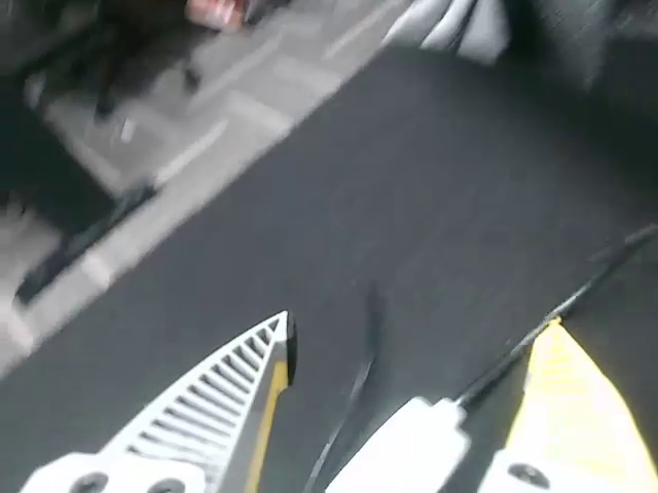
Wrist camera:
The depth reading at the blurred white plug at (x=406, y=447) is 7.5 inches.
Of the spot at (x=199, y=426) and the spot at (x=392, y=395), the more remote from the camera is the spot at (x=392, y=395).
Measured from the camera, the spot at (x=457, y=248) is 10.2 inches away.
